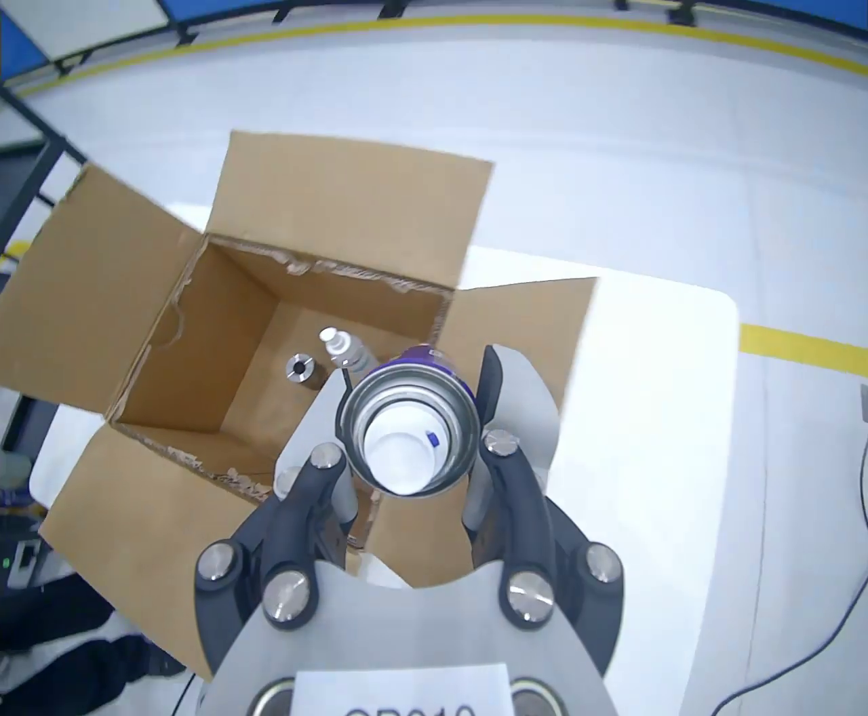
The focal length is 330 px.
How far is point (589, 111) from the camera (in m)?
1.333
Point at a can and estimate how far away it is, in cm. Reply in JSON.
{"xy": [412, 432], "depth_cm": 8.5}
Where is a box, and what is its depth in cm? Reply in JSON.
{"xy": [122, 285], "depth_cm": 32.7}
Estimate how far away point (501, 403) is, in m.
0.096
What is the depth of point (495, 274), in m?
0.474
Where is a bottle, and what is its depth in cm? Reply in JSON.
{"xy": [347, 350], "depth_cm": 36.8}
